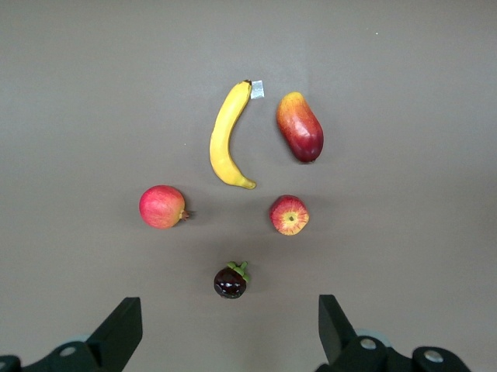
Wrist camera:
Looking at this image, if the gripper moves 20 cm forward, will the fingertips stop short of the apple seen at x=289, y=215? Yes or no? -> yes
Measured directly from the gripper's fingertips, is the banana seen at x=224, y=140 more than 20 cm away? Yes or no? -> yes
The apple seen at x=289, y=215 left of gripper? Yes or no? -> no
